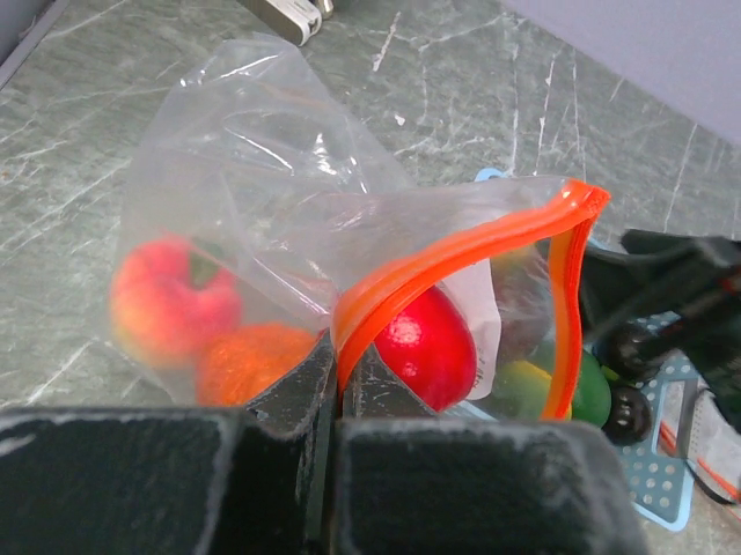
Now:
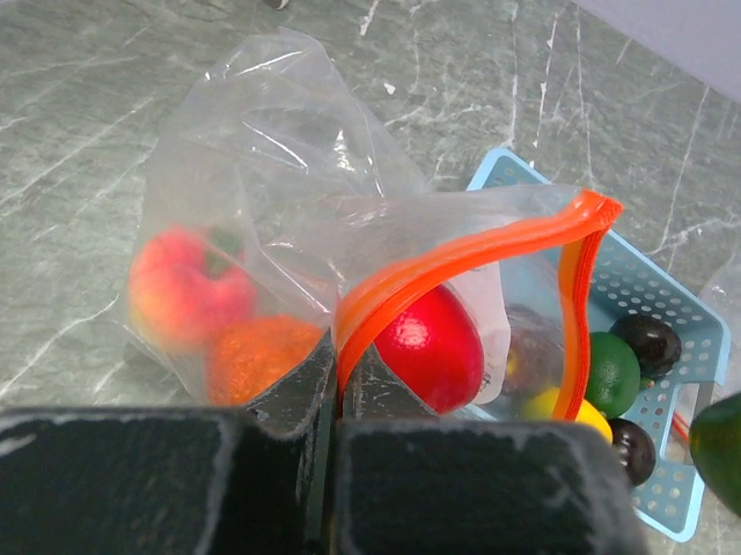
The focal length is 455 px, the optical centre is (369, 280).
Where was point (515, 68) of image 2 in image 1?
[516, 104]
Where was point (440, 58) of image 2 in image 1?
[446, 93]
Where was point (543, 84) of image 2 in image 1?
[542, 119]
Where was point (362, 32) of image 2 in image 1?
[375, 69]
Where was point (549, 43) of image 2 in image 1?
[547, 81]
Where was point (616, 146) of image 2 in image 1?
[610, 177]
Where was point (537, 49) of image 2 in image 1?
[536, 86]
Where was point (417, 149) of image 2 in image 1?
[424, 177]
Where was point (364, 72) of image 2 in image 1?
[376, 104]
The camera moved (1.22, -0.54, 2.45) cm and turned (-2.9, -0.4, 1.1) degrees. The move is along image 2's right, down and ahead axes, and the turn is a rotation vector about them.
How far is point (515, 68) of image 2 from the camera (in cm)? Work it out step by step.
In image 1: (516, 104)
Lens distortion: small
Corrected for the turn = (516, 104) rotated by (2.9, 0.4, -1.1) degrees = (519, 74)
Parallax in y = 74 − 68 = 6 px, too small to triangulate
Estimated depth ≈ 53.2 cm
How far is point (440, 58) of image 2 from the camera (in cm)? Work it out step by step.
In image 1: (446, 93)
Lens distortion: small
Corrected for the turn = (446, 93) rotated by (2.9, 0.4, -1.1) degrees = (447, 64)
Parallax in x = 447 − 440 = 7 px, too small to triangulate
Estimated depth ≈ 49.6 cm
